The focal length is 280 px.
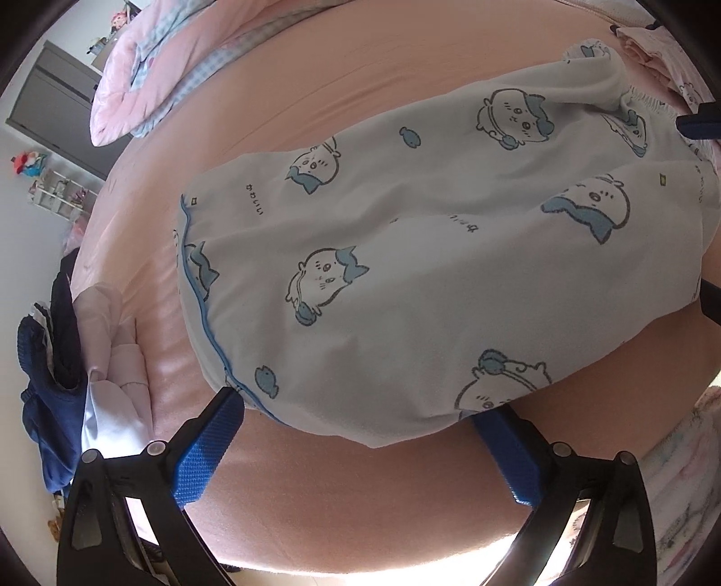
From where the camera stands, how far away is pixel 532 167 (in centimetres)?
7.8

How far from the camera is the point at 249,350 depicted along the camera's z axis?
0.326 feet

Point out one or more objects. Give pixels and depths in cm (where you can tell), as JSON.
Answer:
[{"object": "cartoon-print pajama pants", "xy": [427, 252]}, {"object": "pink bed", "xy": [343, 505], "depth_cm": 8.0}]

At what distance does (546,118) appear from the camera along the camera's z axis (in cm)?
7.5

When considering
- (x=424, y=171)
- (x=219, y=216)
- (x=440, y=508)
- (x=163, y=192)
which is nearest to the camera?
(x=440, y=508)

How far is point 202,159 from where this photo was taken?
0.204 m

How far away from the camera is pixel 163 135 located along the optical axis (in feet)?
1.302

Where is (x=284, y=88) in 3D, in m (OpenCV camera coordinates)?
(-0.066, -0.200, 0.187)

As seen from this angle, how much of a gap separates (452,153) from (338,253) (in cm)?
6.1

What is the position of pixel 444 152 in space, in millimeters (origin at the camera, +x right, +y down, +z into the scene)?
(35, -62, 94)

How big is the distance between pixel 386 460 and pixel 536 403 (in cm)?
5.0

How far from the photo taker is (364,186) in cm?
10.3

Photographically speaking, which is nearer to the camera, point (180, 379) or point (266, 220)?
point (266, 220)

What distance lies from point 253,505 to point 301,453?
0.040m

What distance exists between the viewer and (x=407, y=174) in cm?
9.8

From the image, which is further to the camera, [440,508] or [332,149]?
[332,149]

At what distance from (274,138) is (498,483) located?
8.38 inches

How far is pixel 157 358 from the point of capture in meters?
0.154
